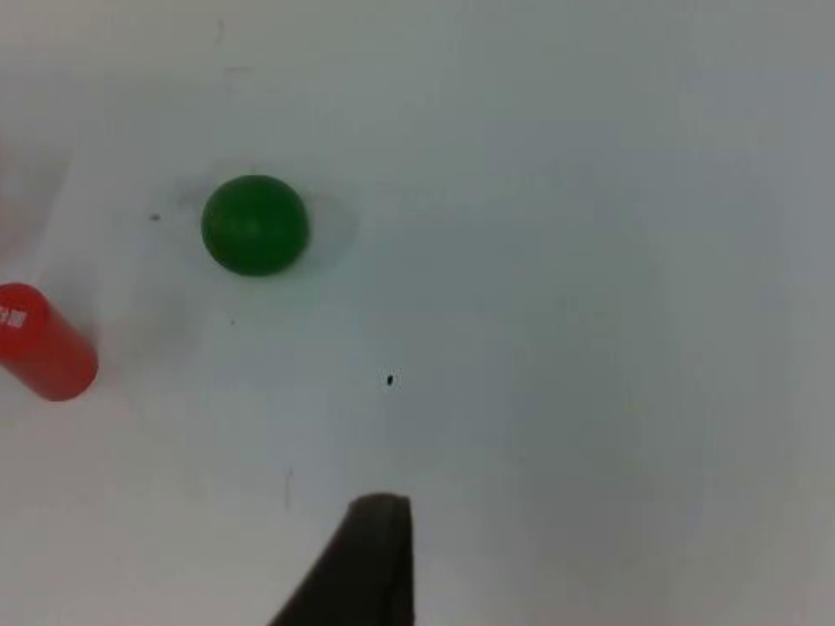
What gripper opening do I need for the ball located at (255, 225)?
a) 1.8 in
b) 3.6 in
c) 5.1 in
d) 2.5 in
a
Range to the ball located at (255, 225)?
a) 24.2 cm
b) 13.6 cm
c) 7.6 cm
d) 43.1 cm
d
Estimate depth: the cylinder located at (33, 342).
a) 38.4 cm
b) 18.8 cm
a
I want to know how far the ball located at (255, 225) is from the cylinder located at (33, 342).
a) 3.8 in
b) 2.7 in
a
